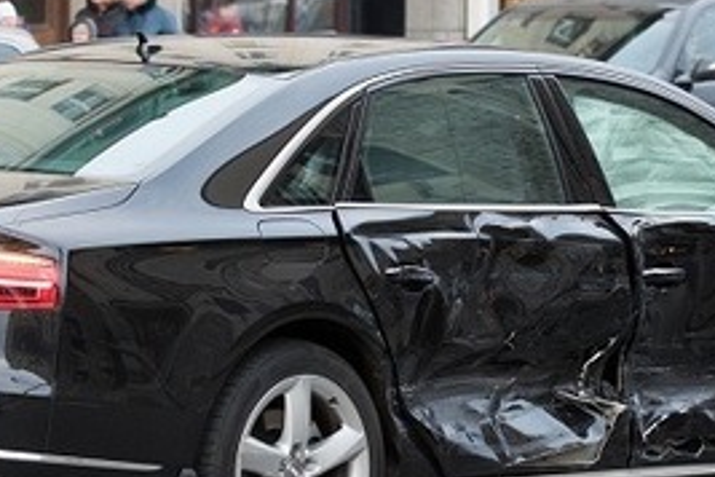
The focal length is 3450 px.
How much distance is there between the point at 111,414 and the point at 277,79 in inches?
52.3

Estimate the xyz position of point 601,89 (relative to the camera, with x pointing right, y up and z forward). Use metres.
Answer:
(0.71, 0.43, 10.08)

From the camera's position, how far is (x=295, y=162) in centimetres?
918

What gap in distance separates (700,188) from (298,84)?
56.6 inches

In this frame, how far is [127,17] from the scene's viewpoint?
71.3 ft

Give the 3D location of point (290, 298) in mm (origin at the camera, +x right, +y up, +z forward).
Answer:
(-172, -154, 8853)

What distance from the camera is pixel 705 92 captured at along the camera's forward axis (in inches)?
817

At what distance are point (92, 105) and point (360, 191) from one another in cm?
77

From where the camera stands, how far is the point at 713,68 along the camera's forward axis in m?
20.8

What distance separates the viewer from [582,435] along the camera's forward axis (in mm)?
9601

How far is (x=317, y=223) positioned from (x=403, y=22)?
22.3 meters

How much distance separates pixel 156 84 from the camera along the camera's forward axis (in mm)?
9502

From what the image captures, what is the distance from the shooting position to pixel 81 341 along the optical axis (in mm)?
8425

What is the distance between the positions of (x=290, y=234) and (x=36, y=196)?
708mm

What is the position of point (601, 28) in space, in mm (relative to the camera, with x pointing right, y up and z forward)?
(1480, 1277, 20926)

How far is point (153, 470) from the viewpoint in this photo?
8547 mm

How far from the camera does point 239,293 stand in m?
8.75

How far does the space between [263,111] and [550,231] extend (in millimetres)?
941
